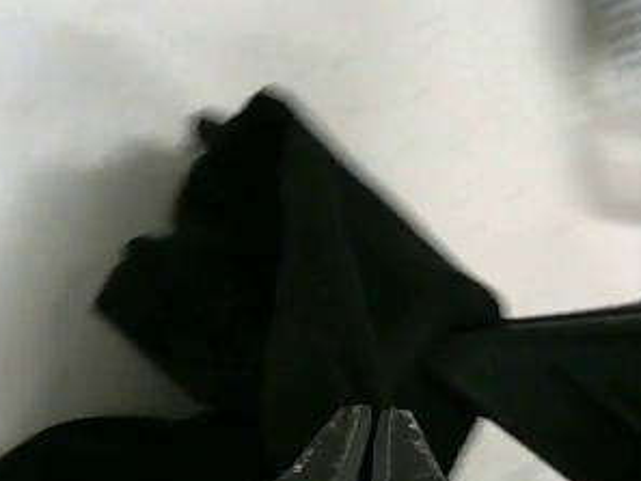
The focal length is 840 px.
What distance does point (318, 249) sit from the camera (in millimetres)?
243

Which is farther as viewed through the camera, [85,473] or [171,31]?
[171,31]

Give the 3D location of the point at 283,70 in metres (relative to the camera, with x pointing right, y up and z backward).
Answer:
(-0.013, 0.063, -0.328)

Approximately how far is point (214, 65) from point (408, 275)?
0.346ft

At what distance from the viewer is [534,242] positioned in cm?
45.4

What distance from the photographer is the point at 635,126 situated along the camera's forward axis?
1.700 feet

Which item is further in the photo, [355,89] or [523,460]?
[523,460]

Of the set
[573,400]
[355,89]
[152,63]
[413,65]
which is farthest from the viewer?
[413,65]

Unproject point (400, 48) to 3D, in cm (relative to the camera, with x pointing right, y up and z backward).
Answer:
(3.7, 8.5, -38.5)

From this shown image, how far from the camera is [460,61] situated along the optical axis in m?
0.421

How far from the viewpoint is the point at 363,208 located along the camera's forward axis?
0.268 meters

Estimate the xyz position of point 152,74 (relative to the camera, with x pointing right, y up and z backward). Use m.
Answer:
(-0.053, 0.053, -0.284)

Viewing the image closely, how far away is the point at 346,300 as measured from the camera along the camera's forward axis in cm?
23.4

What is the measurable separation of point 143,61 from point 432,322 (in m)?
0.126

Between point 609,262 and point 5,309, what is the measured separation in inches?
15.43

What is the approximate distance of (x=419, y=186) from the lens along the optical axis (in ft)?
1.255

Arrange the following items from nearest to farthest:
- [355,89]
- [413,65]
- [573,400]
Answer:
[573,400]
[355,89]
[413,65]

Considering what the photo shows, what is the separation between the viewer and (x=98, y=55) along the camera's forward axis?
269mm

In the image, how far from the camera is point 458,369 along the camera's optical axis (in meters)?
0.228

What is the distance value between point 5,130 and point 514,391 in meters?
0.158

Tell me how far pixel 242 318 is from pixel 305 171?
0.158 ft

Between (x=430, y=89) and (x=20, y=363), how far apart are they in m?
0.235
